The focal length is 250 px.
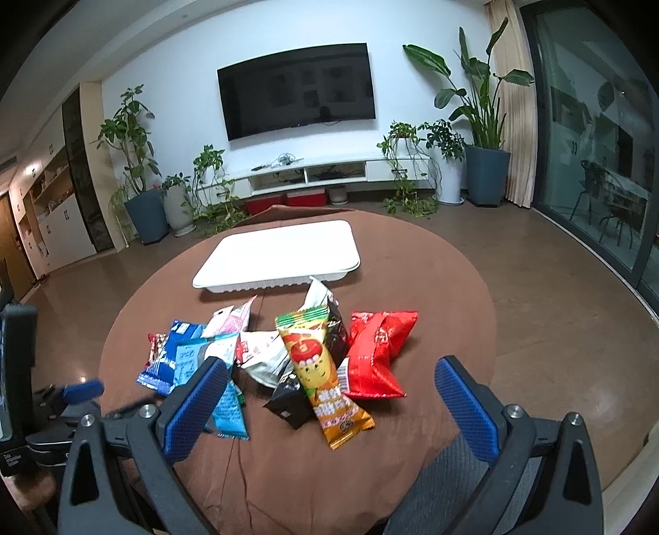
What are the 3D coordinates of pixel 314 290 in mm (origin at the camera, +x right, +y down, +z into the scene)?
(-18, 6, 289)

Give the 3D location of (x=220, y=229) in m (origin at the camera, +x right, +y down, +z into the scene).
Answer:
(-0.943, -0.484, 1.995)

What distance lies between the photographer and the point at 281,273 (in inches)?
16.01

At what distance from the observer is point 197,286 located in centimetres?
37.5

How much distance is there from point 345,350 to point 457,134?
220.6 cm

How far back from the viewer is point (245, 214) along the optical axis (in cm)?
212.9

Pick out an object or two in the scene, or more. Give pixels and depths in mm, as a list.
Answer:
- round bench (445, 288): 350 mm
- white tray (276, 251): 473 mm
- black packet (288, 401): 183 mm

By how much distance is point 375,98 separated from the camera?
5.584 ft

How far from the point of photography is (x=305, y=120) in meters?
1.839

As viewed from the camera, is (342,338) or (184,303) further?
(184,303)

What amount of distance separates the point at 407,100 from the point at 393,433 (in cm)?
237.2

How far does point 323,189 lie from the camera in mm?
2060

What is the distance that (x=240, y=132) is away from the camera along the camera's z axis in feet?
6.103

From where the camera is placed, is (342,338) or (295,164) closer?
(342,338)

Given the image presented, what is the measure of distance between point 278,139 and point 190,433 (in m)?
2.337

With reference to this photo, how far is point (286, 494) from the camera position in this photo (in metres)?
0.147

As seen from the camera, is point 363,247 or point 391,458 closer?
point 391,458

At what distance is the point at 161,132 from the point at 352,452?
2848 mm
